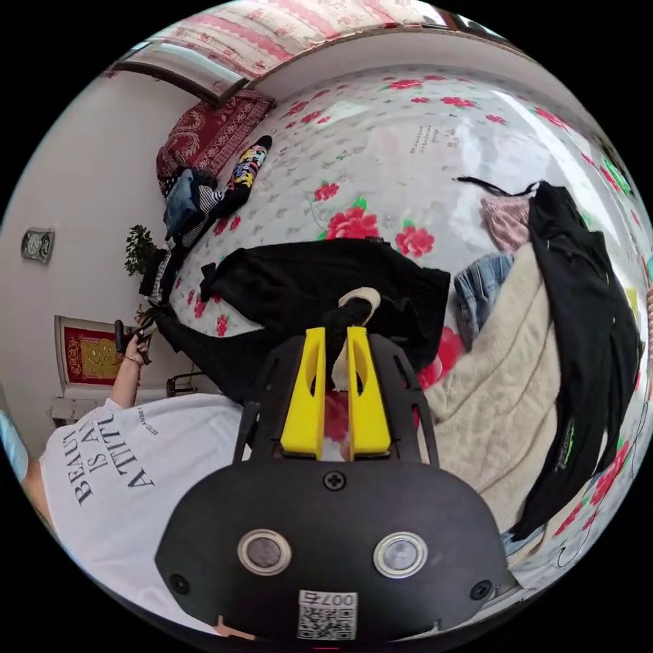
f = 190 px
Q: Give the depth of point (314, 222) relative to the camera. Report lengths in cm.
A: approximately 48.1 centimeters
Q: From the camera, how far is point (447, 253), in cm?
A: approximately 31.3 centimeters
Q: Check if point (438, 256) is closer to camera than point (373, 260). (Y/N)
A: Y
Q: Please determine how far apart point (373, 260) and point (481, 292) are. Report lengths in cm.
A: approximately 22.0 centimeters
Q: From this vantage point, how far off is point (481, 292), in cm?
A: approximately 23.8 centimeters
